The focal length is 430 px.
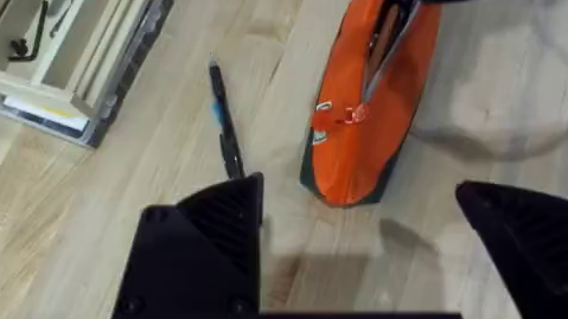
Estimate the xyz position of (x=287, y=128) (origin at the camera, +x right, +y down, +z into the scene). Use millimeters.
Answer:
(3, -30, 427)

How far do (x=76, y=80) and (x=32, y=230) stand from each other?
0.494 feet

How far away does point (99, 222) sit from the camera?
1.323ft

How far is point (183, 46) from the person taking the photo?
0.46 m

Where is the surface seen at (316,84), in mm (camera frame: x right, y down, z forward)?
(32, -76, 440)

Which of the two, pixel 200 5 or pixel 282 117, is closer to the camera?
pixel 282 117

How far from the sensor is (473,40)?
45.0 cm

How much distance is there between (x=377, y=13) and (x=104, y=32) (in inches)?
10.05

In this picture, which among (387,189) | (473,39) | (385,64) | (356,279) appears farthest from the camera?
(473,39)

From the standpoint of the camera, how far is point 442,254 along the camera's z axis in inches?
15.17

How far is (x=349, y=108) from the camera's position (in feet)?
1.07

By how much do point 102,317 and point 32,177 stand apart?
0.517 ft

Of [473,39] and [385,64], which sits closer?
[385,64]

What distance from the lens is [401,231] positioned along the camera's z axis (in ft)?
1.29

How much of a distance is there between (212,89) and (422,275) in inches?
10.46

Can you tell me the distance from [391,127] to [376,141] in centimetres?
2.6

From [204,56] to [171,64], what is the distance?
0.04 m

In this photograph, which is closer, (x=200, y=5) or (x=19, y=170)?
(x=19, y=170)

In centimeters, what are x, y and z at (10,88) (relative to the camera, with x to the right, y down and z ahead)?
(-24.1, -6.3, 37.0)

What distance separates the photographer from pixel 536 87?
43.2 cm

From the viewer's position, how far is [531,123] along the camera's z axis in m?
0.42

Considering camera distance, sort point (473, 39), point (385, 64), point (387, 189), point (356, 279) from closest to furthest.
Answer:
point (385, 64) < point (356, 279) < point (387, 189) < point (473, 39)

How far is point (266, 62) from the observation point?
0.45m
